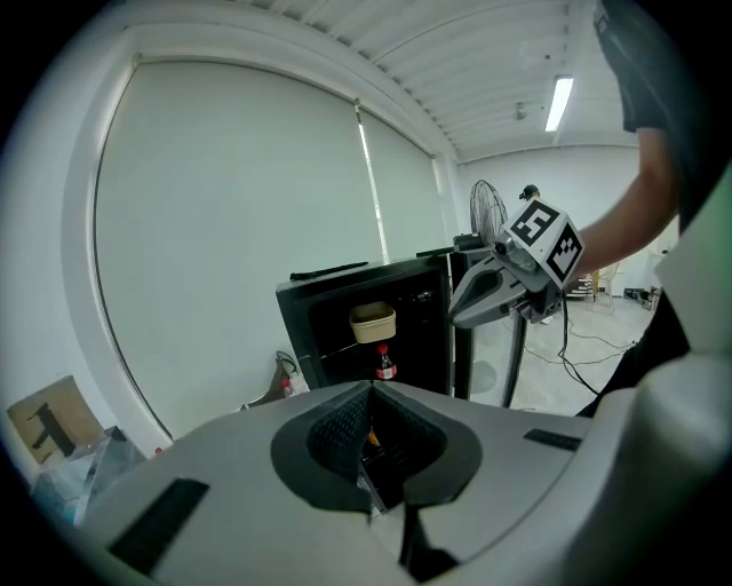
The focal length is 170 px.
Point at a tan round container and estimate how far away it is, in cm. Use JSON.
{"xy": [374, 323], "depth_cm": 38.6}
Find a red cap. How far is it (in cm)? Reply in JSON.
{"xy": [382, 348], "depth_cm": 47.1}
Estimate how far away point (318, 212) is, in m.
1.046
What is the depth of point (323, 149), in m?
1.035
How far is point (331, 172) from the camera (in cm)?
109.4
